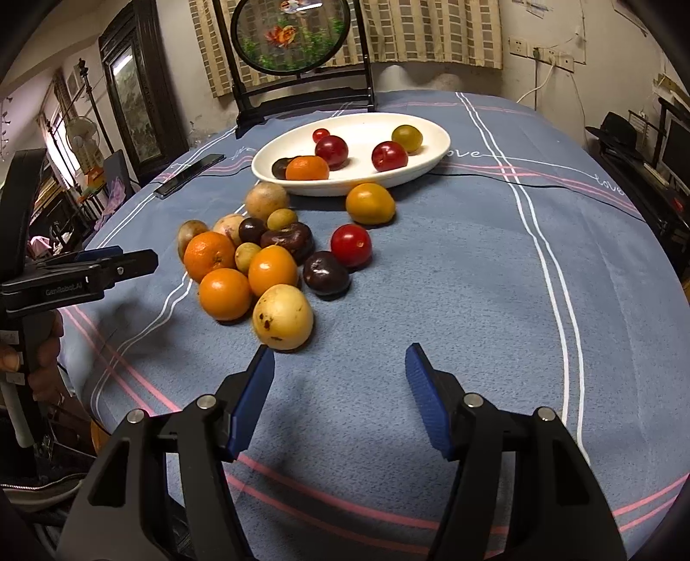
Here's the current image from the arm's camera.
Between the yellow spotted fruit at column 283, row 317 and the red tomato at column 351, row 245, what's closest to the camera? Reply in plain English.
That would be the yellow spotted fruit.

I want to know how far pixel column 353, row 62 is from the camera. Reply in plain English.
That's 81.8 cm.

What's nearer the camera in this picture, pixel column 397, row 227 or pixel column 457, row 255? Reply in plain English.
Pixel column 457, row 255, I think.

I want to know how far pixel column 132, row 327 is from the camera. Reply in plain English.
19.1 cm, roughly.

What's the depth to pixel column 320, row 136? Reply in plain English.
Looks like 35.5 cm.

